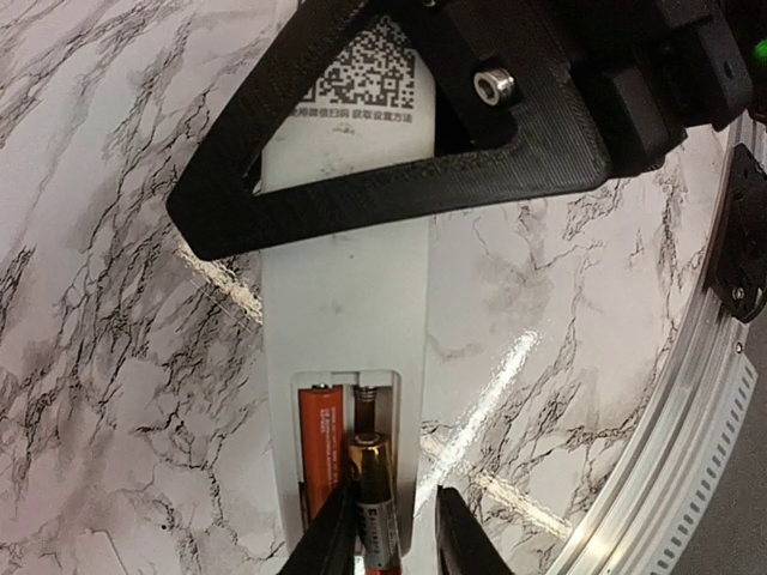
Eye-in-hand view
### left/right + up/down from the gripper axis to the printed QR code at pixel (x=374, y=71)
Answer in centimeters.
0.4 cm to the left, then 9.8 cm up.

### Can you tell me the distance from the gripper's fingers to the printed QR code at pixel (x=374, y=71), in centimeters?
About 10.0 cm.

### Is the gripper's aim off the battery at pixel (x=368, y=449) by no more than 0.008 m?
No

